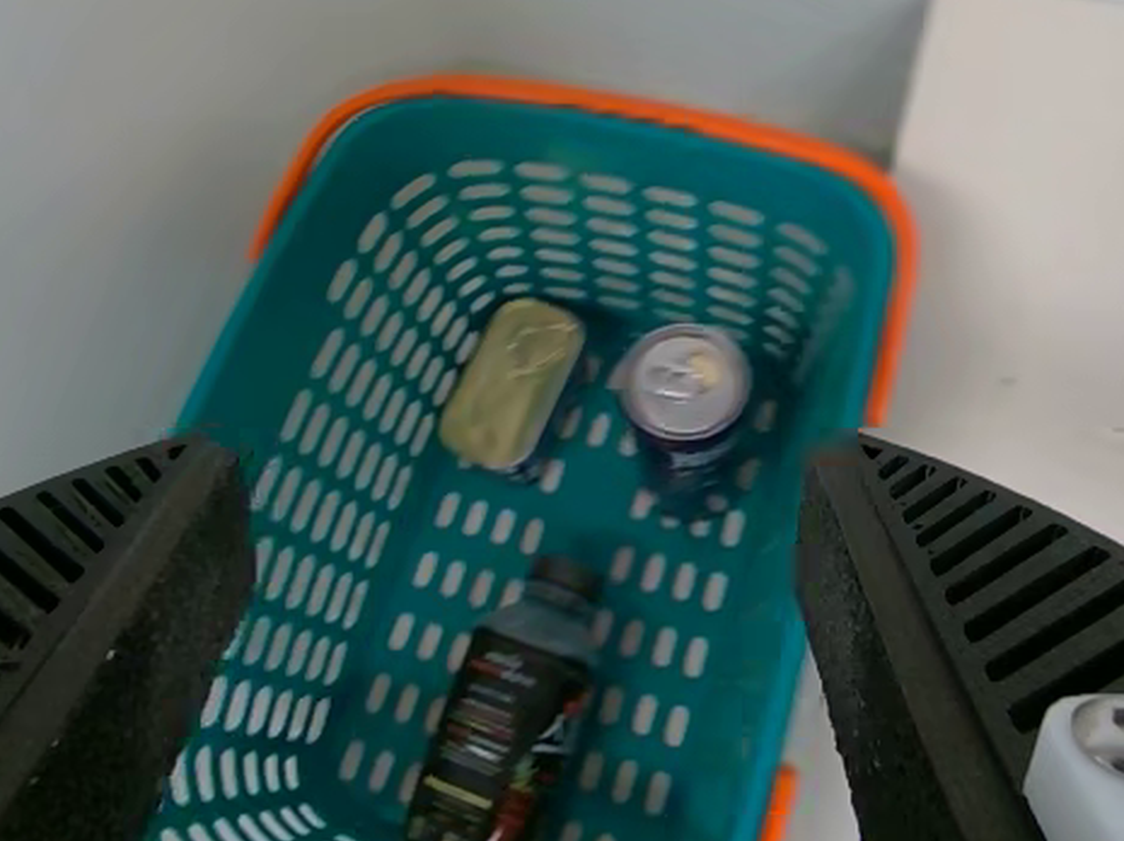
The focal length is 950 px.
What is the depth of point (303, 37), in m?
0.522
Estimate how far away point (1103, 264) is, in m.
0.421
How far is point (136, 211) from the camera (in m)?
0.463
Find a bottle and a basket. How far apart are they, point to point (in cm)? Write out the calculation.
Bottle: pixel (508, 728), depth ≈ 44.5 cm
Basket: pixel (327, 511), depth ≈ 47.8 cm
Offset across the image ≈ 13.6 cm
Depth offset = 47.8 - 44.5 = 3.3 cm
Distance = √(offset across the image² + depth offset²) = √(13.6² + 3.3²) = 14.0 cm
